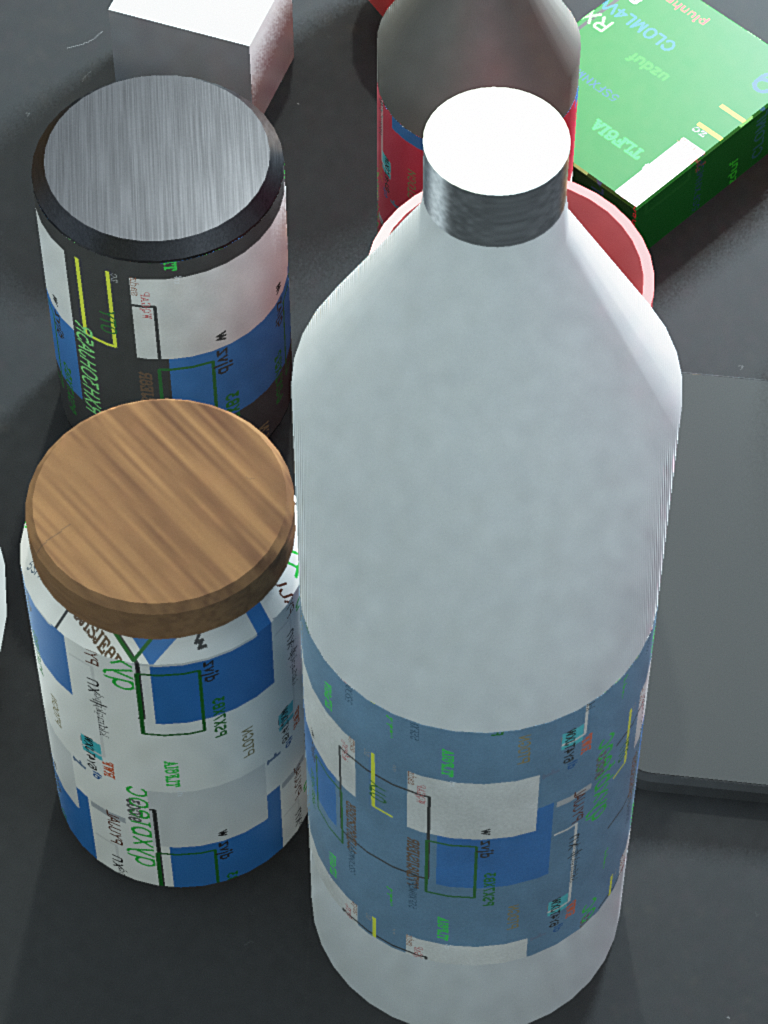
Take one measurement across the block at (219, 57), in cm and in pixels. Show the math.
Real size ≈ 6.4 cm
Endpoints: (113, 57), (293, 57)
Size in pixels = 293 - 113 = 180 px
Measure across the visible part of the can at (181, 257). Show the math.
Real size ≈ 7.3 cm
Endpoints: (43, 263), (287, 253)
Size in pixels = √((287 - 43)² + (263 - 253)²) = 244 px
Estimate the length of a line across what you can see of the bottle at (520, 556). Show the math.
Real size ≈ 8.5 cm
Endpoints: (298, 556), (662, 556)
Size in pixels = 662 - 298 = 364 px
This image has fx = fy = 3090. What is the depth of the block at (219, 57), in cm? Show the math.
Distance = focal length × real size / size in pixels = 3090 × 6.4 / 180 = 109.9 cm
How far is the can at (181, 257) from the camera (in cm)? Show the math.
Distance = focal length × real size / size in pixels = 3090 × 7.3 / 244 = 92.4 cm
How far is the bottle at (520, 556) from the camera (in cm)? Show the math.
Distance = focal length × real size / size in pixels = 3090 × 8.5 / 364 = 72.2 cm
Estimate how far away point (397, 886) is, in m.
0.800
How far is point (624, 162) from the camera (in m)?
1.015
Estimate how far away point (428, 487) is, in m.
0.667
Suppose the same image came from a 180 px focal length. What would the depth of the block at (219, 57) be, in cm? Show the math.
Distance = focal length × real size / size in pixels = 180 × 6.4 / 180 = 6.4 cm
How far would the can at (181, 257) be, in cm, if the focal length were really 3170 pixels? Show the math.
Distance = focal length × real size / size in pixels = 3170 × 7.3 / 244 = 94.8 cm
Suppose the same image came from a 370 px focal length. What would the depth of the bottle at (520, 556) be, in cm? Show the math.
Distance = focal length × real size / size in pixels = 370 × 8.5 / 364 = 8.6 cm
